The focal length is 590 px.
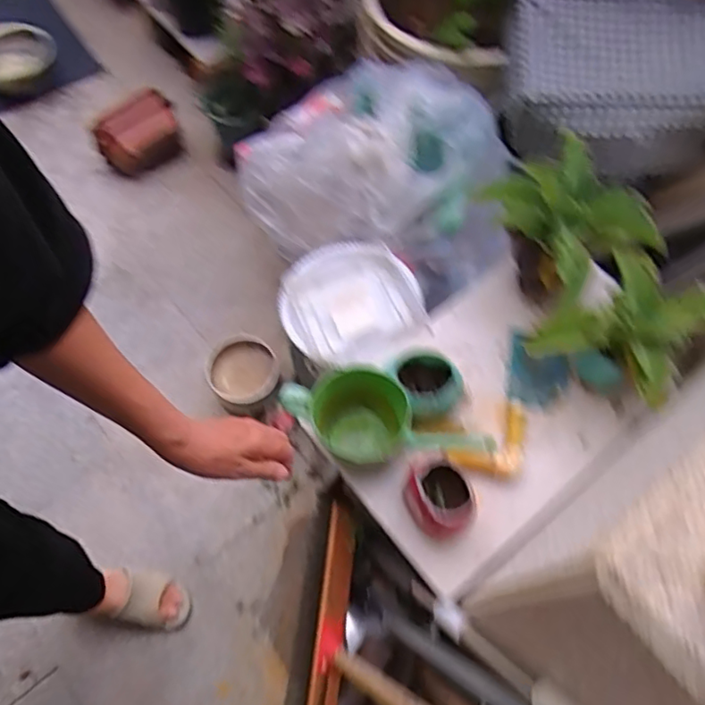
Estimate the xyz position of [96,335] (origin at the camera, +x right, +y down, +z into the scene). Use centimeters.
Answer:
(-21.3, -1.4, 49.1)

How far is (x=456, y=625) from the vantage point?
0.819m

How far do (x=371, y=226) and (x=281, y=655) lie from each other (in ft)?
2.756

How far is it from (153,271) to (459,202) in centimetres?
80.0

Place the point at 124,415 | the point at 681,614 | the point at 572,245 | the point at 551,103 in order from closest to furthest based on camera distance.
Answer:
1. the point at 681,614
2. the point at 124,415
3. the point at 572,245
4. the point at 551,103

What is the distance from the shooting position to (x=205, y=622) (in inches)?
44.84

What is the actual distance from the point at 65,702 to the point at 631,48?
5.601 ft

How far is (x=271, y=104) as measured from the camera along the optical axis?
4.816ft

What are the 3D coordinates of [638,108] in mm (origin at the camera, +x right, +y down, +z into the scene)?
(585, -498, 1224)

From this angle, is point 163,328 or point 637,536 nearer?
point 637,536

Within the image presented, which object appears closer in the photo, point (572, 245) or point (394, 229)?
point (572, 245)

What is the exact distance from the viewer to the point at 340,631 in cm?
100.8

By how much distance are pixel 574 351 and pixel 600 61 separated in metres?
0.676

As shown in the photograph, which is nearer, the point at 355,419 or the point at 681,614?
the point at 681,614

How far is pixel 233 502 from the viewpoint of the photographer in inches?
48.70

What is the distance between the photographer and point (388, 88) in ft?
4.135

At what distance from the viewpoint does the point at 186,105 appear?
1.693 metres

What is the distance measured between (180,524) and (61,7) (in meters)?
1.767

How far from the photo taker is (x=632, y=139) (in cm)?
121.5

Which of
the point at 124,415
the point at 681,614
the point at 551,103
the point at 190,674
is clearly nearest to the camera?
the point at 681,614

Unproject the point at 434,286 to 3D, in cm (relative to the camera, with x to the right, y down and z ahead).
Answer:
(17.6, -14.1, 127.1)

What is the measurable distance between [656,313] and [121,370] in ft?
2.312

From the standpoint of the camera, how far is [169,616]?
1.118 m
